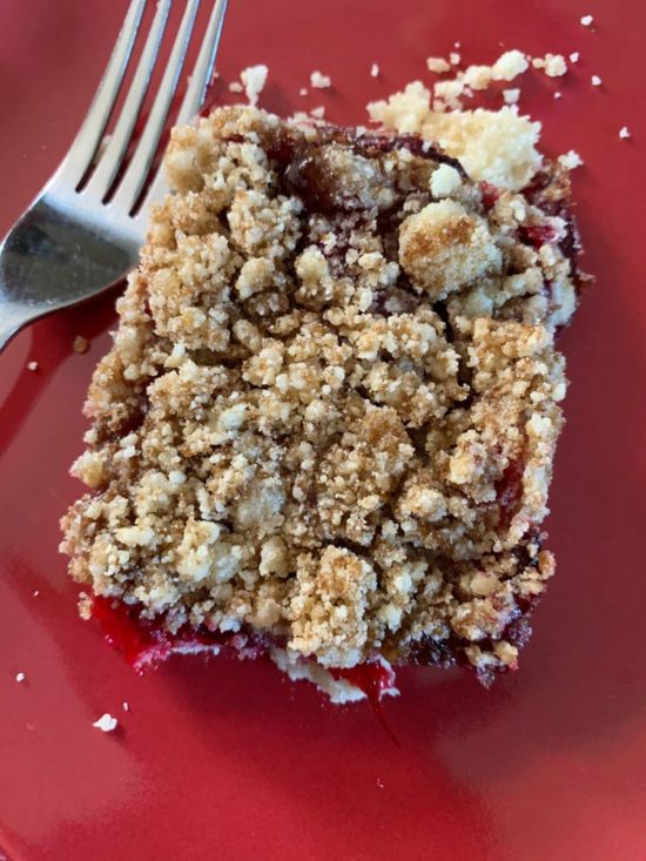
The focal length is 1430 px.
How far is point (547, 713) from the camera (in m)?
0.291
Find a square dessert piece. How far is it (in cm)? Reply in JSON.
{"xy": [330, 409], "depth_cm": 26.0}
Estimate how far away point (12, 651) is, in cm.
29.6
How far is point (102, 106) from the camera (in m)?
0.307
